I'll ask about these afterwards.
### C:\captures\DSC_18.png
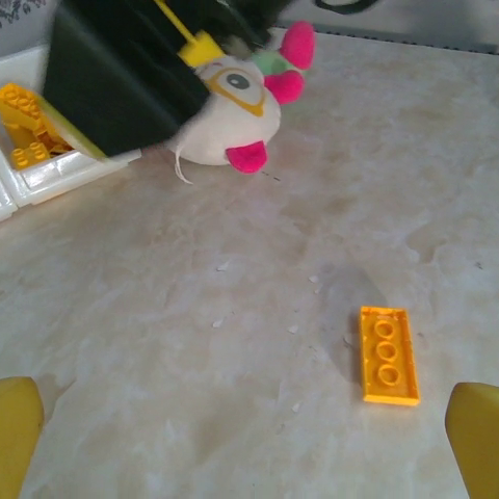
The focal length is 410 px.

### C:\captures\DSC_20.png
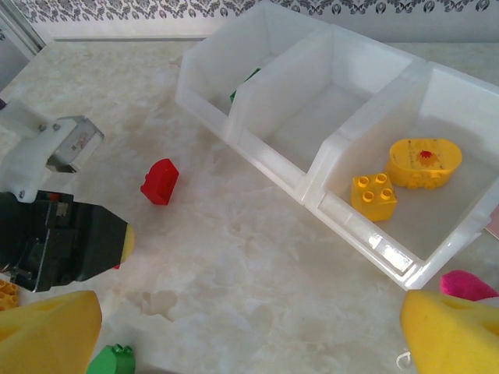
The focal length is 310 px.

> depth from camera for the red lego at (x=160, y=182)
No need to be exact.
~35 cm.
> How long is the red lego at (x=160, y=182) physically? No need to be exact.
~6 cm.
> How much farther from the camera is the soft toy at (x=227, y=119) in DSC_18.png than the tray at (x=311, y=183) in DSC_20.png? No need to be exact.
7 cm.
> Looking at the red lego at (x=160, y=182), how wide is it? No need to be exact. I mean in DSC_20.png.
~4 cm.
